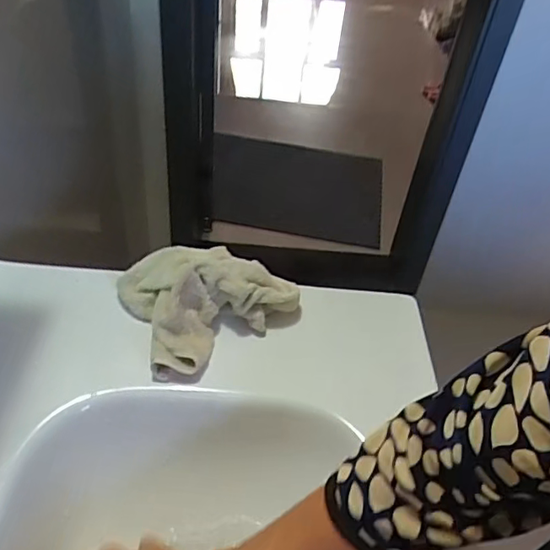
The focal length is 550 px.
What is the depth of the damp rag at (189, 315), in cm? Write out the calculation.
Edges: (152, 376), (296, 284)
Actual size: about 16.6 cm
Size in the image = sqrt((296 - 152)^2 + (376 - 284)^2) = 171 px
Distance from the camera = focal length * actual size / size in the image = 550 * 16.6 / 171 = 53.4 cm
